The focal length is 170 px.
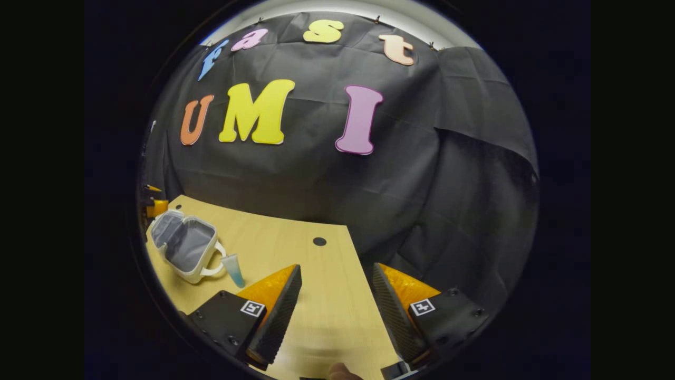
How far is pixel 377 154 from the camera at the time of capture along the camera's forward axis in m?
0.718

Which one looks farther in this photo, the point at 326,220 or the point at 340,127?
the point at 326,220

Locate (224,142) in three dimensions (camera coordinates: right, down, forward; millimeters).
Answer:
(-491, -324, 619)

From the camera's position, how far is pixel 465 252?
60.9 centimetres

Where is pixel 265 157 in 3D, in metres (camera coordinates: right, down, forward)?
(-0.281, -0.232, 0.655)

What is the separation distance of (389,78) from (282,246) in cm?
93.4

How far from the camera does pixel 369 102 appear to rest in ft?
1.925

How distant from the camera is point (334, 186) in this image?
2.500 ft

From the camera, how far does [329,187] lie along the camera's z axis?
760 millimetres

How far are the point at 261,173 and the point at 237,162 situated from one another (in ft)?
0.442

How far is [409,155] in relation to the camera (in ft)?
2.461

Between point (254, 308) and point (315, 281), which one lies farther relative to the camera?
point (315, 281)

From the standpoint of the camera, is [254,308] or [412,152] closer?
[254,308]

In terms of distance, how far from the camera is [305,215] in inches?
32.48

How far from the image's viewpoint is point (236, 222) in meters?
0.678

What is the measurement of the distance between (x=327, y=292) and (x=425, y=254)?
2.126 feet

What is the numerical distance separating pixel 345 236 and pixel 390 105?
70.2 centimetres

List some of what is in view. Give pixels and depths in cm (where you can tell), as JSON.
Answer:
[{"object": "suitcase", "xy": [182, 245]}, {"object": "pale wooden table", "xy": [295, 248], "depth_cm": 63.1}]
